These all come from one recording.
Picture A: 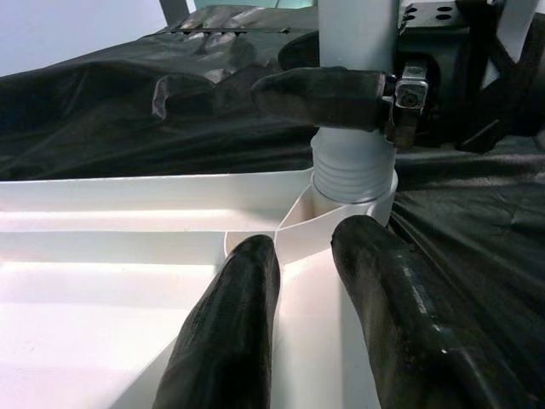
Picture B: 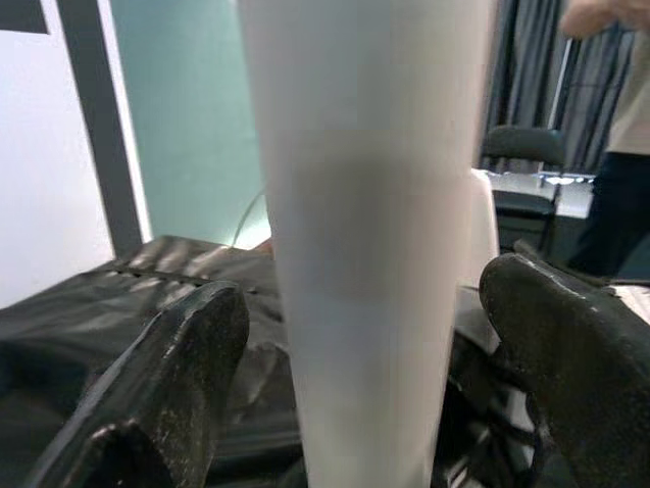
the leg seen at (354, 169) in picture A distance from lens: 7.5 inches
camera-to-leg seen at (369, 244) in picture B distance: 3.4 inches
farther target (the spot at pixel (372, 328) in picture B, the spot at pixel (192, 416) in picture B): The spot at pixel (372, 328) in picture B
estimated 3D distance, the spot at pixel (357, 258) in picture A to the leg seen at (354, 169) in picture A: 4.5 inches
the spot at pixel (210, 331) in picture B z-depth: 3.2 inches
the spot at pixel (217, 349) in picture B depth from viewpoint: 3.3 inches
